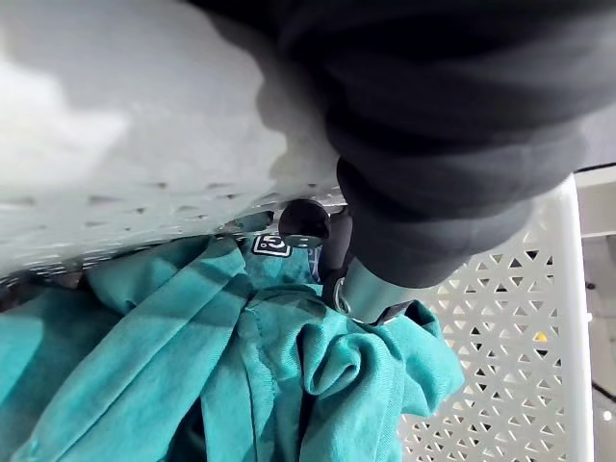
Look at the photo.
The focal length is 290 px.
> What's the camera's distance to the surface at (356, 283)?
The distance from the camera to the surface at (356, 283) is 0.093 meters.
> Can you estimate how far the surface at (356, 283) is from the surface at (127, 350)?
The straight-line distance between the surface at (127, 350) and the surface at (356, 283) is 0.082 meters.
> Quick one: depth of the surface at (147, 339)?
The camera is separated from the surface at (147, 339) by 0.103 meters.
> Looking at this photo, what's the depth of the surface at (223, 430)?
The z-distance from the camera to the surface at (223, 430) is 0.095 meters.
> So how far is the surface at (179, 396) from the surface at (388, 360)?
The direct distance between the surface at (179, 396) and the surface at (388, 360) works out to 0.072 meters.
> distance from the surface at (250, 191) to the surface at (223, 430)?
Straight-line distance, the surface at (250, 191) to the surface at (223, 430): 0.077 meters.
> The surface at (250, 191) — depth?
The distance from the camera to the surface at (250, 191) is 0.083 meters.
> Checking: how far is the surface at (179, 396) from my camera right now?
Looking through the camera, the surface at (179, 396) is about 0.099 meters away.
